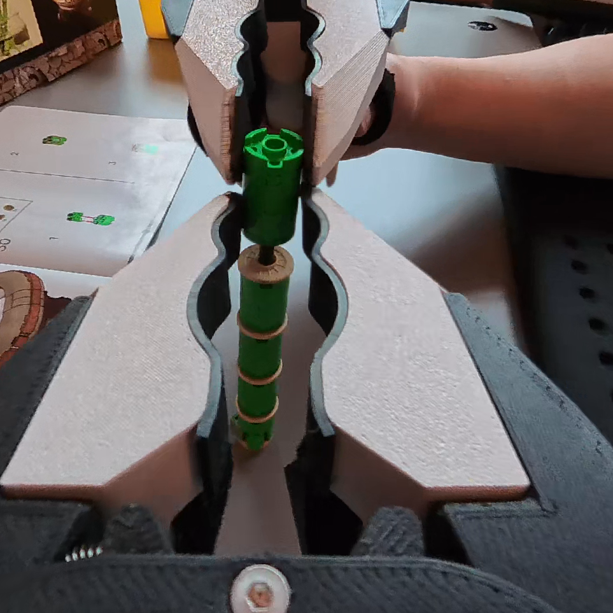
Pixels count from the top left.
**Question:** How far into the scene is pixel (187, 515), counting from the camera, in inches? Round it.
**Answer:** About 8 inches from the camera.

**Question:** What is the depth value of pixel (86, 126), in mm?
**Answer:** About 396 millimeters from the camera.

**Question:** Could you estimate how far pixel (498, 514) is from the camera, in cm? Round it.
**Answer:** It's 7 centimeters away.

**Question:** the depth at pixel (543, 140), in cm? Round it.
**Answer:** The depth is 32 centimeters.

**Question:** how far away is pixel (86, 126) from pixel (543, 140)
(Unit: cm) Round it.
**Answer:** Estimated: 34 centimeters.

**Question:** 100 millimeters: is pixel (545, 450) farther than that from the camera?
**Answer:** No

